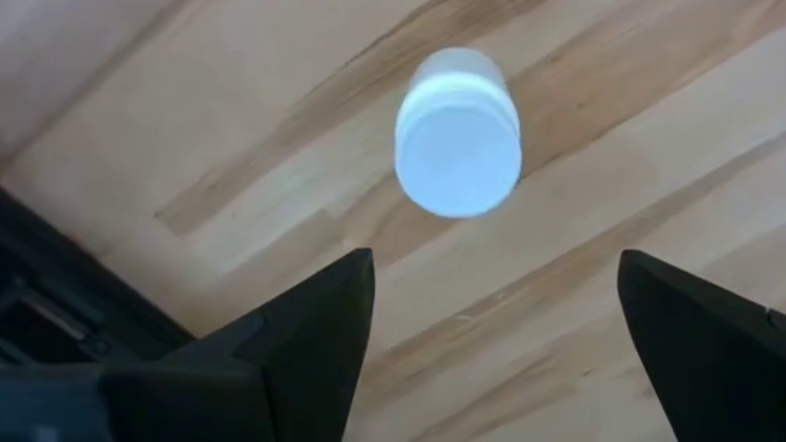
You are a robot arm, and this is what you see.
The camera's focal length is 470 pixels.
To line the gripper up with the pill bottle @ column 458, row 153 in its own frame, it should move 1.0 centimetres to the left and 2.0 centimetres up.
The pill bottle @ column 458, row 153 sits 3.7 centimetres from the gripper's fingertips.
